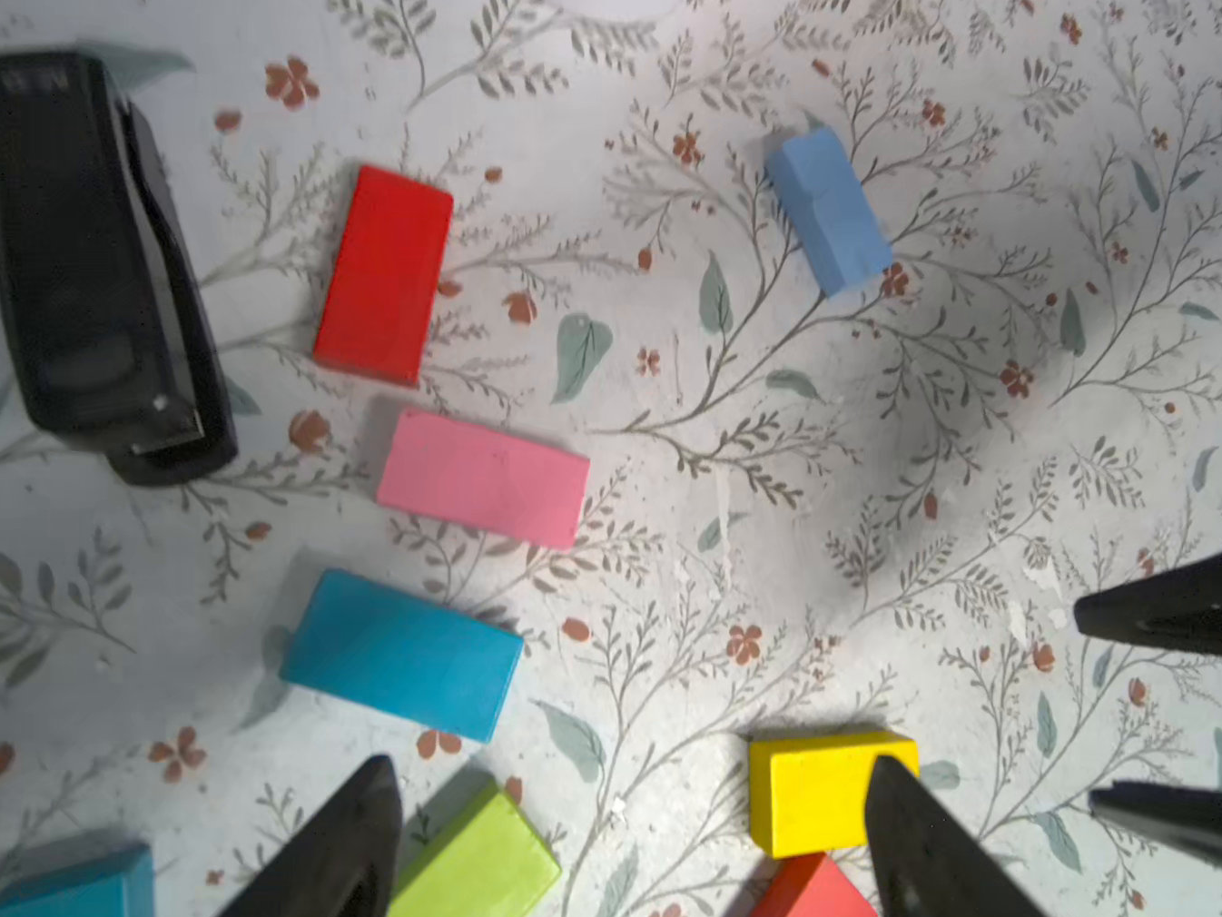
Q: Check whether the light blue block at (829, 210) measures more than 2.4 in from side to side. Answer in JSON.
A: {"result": false}
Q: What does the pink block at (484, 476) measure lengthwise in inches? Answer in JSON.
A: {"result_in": 2.4}
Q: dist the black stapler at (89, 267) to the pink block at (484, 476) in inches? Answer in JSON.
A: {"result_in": 4.1}
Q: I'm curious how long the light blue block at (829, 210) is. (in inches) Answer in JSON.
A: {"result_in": 2.5}
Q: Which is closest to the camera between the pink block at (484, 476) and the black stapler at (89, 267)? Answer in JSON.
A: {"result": "black stapler"}
